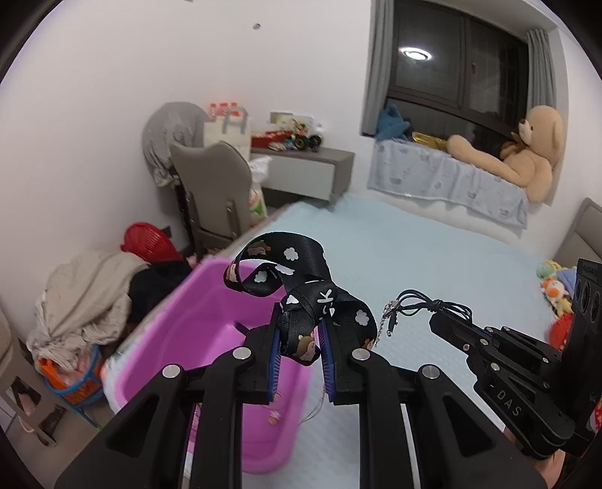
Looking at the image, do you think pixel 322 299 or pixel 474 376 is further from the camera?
pixel 474 376

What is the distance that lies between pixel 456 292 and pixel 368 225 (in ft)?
1.691

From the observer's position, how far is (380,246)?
2.956 feet

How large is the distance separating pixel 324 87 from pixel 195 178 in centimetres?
94.6

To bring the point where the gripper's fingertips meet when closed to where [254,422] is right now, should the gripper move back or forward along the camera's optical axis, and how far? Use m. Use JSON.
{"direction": "forward", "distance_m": 0.212}

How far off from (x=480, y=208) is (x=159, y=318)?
5.272ft

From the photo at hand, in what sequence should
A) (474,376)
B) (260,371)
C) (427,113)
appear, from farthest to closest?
(427,113) → (474,376) → (260,371)

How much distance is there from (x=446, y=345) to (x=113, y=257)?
50.79 inches

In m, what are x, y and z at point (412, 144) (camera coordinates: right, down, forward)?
(0.691, -0.665, 1.199)

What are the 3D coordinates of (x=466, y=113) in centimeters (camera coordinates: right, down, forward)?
(140.1, -116.8, 131.2)

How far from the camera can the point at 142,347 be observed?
0.261 m

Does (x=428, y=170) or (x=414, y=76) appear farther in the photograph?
(x=414, y=76)

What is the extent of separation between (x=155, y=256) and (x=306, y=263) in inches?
43.62

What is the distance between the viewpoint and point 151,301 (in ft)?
2.305

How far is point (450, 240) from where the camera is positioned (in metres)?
1.019

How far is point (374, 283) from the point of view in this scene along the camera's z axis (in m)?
0.716

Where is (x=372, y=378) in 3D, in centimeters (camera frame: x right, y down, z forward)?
(2.2, 4.0, 6.2)

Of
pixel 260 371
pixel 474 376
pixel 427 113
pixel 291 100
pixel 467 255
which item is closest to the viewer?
pixel 260 371

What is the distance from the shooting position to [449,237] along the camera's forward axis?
3.417ft

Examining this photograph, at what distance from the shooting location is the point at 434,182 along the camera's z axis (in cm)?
117.2

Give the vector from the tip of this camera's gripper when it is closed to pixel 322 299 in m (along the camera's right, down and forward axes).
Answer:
(0.009, -0.013, -0.029)

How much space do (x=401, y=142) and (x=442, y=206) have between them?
0.469 meters

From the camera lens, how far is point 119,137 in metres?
0.801

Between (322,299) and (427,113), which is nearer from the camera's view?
(322,299)

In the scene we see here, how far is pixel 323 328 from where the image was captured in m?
0.093

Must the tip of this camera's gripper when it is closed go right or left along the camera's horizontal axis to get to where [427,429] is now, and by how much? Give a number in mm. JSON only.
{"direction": "right", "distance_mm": 36}

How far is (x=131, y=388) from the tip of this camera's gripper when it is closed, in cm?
30.5
